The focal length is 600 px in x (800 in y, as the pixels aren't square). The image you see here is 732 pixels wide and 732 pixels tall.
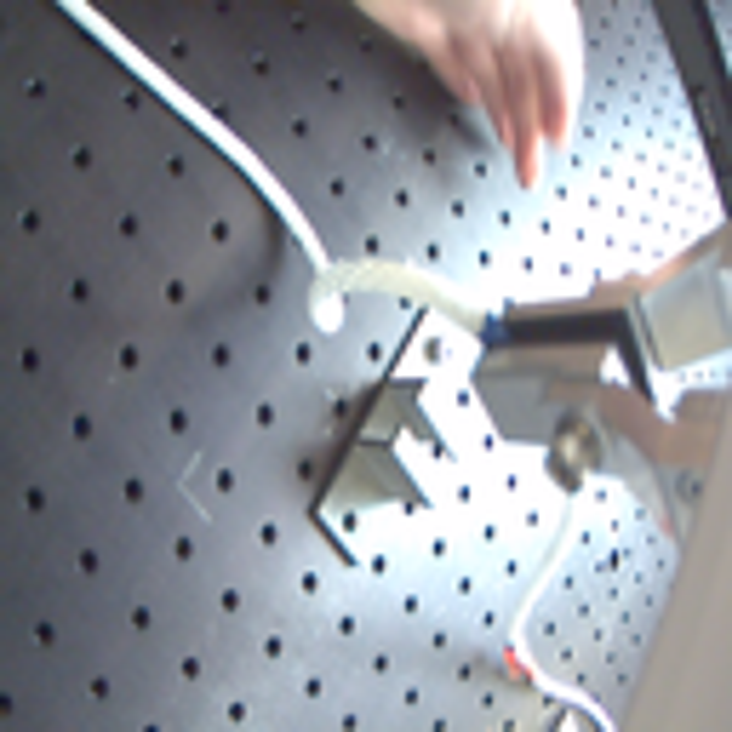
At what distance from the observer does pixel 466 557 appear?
0.946 feet

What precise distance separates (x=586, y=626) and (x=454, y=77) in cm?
26.0

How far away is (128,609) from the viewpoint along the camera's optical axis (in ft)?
0.636

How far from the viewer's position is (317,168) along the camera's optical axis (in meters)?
0.242

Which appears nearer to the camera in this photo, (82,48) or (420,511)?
(82,48)

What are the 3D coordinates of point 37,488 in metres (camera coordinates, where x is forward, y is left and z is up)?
(0.194, 0.121, -0.032)

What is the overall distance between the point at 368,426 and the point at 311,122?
9.7 centimetres

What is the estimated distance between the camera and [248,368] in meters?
0.223

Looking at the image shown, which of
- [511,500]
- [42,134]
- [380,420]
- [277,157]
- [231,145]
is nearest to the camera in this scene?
[42,134]

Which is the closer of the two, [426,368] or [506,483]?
[426,368]

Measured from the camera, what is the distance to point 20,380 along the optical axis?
174 mm

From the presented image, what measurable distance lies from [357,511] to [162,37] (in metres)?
0.161

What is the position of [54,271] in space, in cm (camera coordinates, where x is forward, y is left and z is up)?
(18.1, 10.6, 2.5)

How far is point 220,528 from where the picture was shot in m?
0.215

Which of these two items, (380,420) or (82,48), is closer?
(82,48)

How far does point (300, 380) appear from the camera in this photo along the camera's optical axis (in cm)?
23.6

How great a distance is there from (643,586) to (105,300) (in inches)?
14.95

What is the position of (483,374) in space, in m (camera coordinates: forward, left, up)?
(0.129, -0.024, -0.001)

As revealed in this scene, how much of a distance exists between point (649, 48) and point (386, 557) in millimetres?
370

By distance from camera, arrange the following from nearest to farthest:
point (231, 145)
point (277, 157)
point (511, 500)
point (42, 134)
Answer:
point (42, 134)
point (231, 145)
point (277, 157)
point (511, 500)

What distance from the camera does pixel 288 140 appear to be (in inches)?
9.21

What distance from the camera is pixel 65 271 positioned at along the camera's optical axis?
0.601 ft

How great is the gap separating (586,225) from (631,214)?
6.2cm
